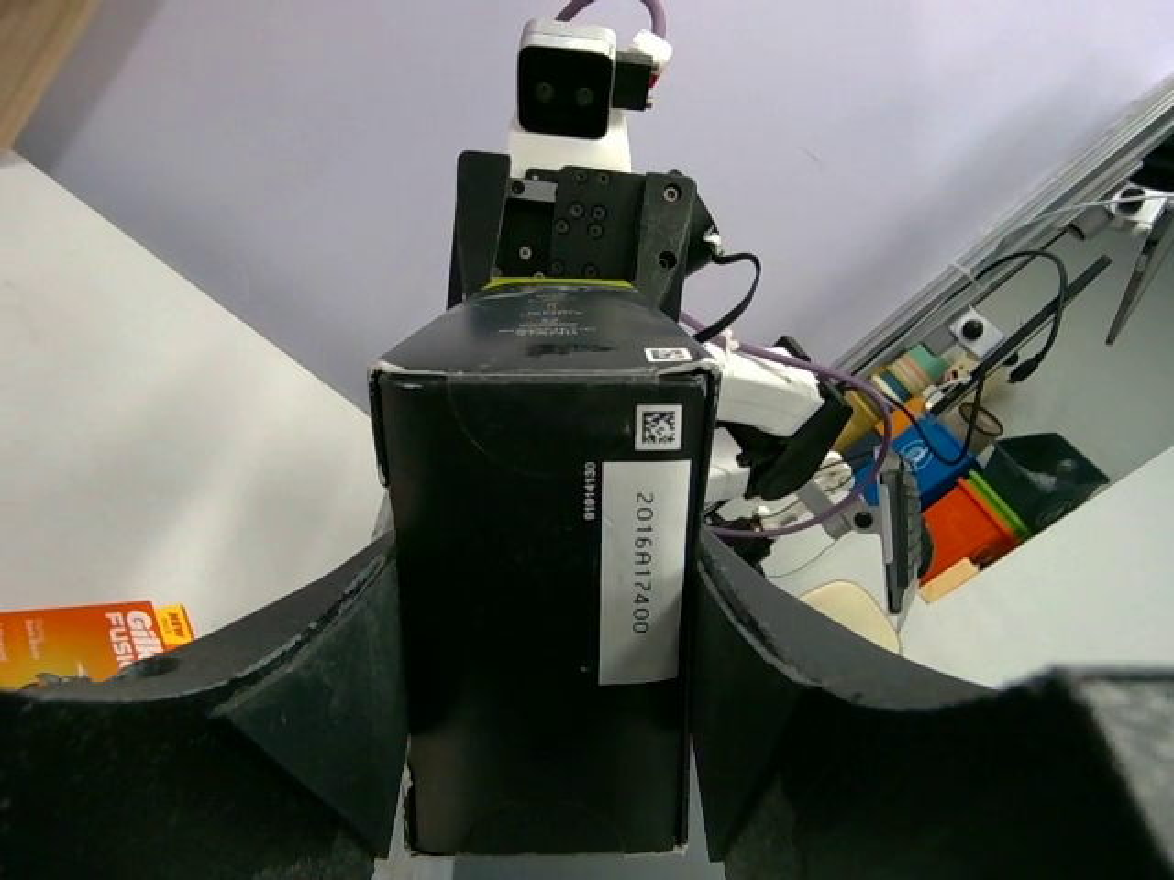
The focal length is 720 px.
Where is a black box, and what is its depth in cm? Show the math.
Pixel: (543, 417)
Opposite edges: (399, 570), (685, 566)
Apparent size = sqrt((685 - 399)^2 + (570 - 566)^2) = 286 px
Real size ≈ 4.6 cm
Distance = focal length * real size / apparent size = 720 * 4.6 / 286 = 11.6 cm
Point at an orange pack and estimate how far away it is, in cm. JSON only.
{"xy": [87, 640], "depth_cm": 39.5}
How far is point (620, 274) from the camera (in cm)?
31.9
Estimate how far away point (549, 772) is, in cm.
12.7
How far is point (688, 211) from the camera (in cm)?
30.4
